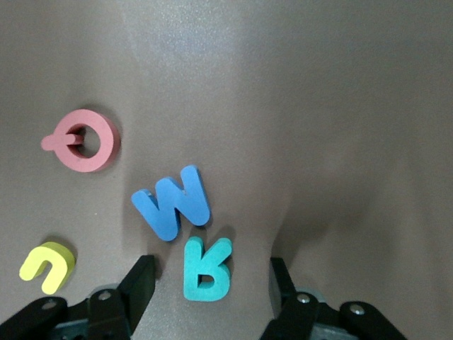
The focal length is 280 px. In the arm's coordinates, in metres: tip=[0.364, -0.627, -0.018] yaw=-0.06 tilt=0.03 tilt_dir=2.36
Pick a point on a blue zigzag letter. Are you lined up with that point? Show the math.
Blue zigzag letter: pixel (189, 200)
Going straight down, the gripper lands at: (211, 276)
Error right in the picture ≈ -0.008 m
Error up in the picture ≈ 0.050 m
Picture right, in the arm's axes = (cos(yaw), sin(yaw)) = (cos(-0.06), sin(-0.06)) = (0.998, -0.060)
Picture up, in the arm's axes = (-sin(yaw), cos(yaw)) = (0.060, 0.998)
Move = error right · picture right + error up · picture up = -0.008 · (0.998, -0.060) + 0.050 · (0.060, 0.998) = (-0.005, 0.050) m
New position = tip + move = (0.364, -0.627) + (-0.005, 0.050) = (0.359, -0.577) m
Distance to move = √((-0.005)² + 0.050²) = 0.050 m
Lined up (within 0.02 m)? 0.050 ≥ 0.02, so no
